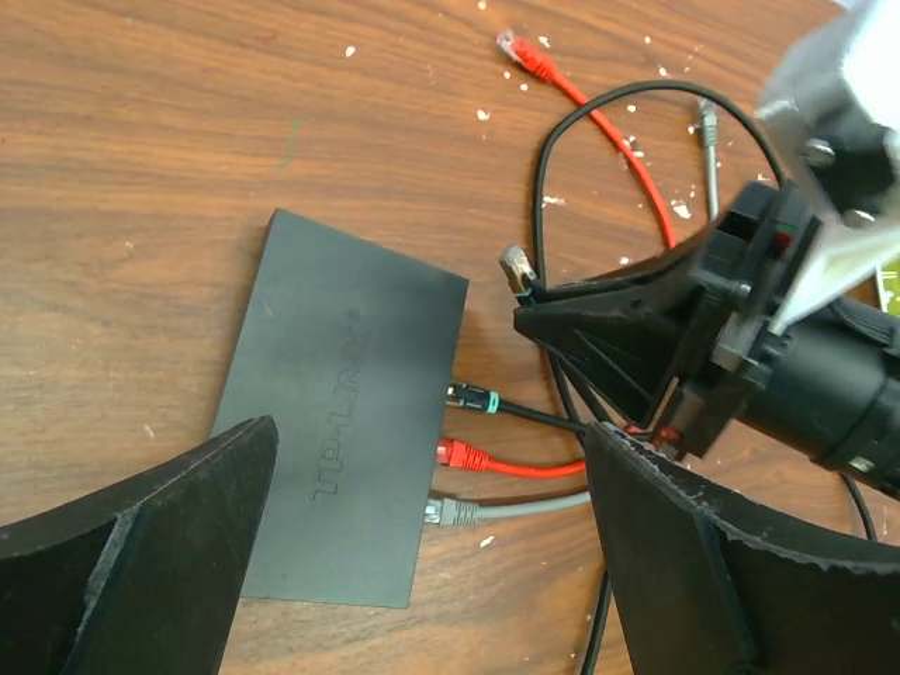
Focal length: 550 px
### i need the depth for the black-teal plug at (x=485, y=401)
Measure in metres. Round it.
0.28 m

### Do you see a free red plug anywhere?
yes

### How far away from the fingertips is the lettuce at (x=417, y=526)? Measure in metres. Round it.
not visible

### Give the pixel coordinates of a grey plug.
(x=453, y=513)

